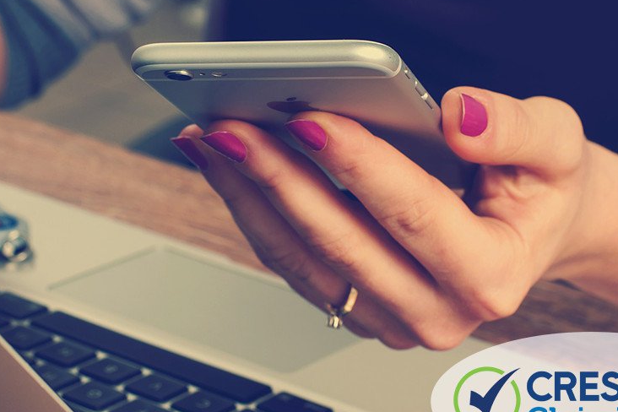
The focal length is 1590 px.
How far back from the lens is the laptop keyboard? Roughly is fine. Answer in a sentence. Measured from the camera, the laptop keyboard is 49 centimetres away.
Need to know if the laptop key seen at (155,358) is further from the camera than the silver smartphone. Yes.
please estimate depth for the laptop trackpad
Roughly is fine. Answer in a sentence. The laptop trackpad is at a depth of 57 centimetres.
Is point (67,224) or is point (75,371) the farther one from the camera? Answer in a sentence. When point (67,224) and point (75,371) are compared by camera distance, the farther is point (67,224).
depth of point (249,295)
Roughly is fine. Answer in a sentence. Point (249,295) appears at a camera distance of 59 centimetres.
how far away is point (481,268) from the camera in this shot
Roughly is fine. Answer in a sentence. From the lens, point (481,268) is about 48 centimetres away.
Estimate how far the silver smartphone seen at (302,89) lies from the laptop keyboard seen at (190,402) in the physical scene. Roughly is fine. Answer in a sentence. The distance of the laptop keyboard seen at (190,402) from the silver smartphone seen at (302,89) is about 11 centimetres.
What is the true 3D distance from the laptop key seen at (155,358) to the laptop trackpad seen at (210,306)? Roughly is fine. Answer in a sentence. The Euclidean distance from the laptop key seen at (155,358) to the laptop trackpad seen at (210,306) measures 6 centimetres.
